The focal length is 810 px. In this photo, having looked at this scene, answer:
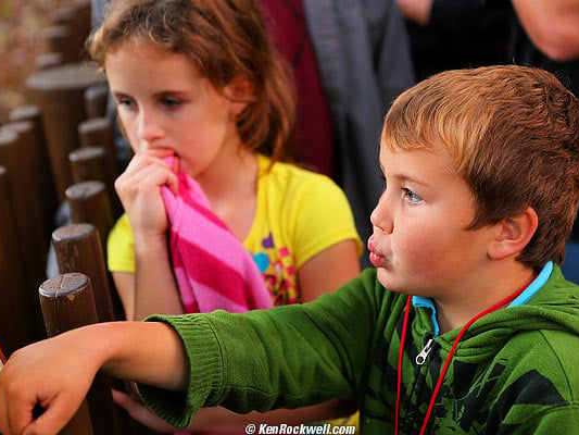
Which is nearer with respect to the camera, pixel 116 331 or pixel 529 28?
pixel 116 331

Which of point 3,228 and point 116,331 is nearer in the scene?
point 116,331

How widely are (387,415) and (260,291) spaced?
0.45m

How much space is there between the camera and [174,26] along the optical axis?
75.5 inches

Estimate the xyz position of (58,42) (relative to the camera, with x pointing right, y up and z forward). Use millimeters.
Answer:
(-1229, 926, 4294)

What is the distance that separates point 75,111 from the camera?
3.41 m

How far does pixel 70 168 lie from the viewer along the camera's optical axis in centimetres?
309

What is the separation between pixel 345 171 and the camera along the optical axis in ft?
8.34

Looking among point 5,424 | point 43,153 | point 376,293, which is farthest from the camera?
point 43,153

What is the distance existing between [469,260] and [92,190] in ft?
3.47

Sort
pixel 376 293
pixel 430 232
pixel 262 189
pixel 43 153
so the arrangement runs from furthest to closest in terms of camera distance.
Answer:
pixel 43 153 → pixel 262 189 → pixel 376 293 → pixel 430 232

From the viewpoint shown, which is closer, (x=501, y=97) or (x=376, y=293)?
(x=501, y=97)

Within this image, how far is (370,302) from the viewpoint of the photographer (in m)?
1.61

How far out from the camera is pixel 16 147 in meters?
2.59

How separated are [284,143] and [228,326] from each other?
903mm

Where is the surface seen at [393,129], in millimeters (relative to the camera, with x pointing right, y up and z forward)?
(177, 148, 1374)

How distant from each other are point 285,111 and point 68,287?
3.31 feet

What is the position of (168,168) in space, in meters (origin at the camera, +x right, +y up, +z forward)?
(-0.28, 0.11, 1.88)

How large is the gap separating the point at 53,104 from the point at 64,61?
3.18 feet

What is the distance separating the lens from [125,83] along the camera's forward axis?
6.25 ft

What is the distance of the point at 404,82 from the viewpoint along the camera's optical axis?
2642 mm

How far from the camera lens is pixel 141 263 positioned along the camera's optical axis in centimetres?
183

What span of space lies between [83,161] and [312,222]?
726 millimetres
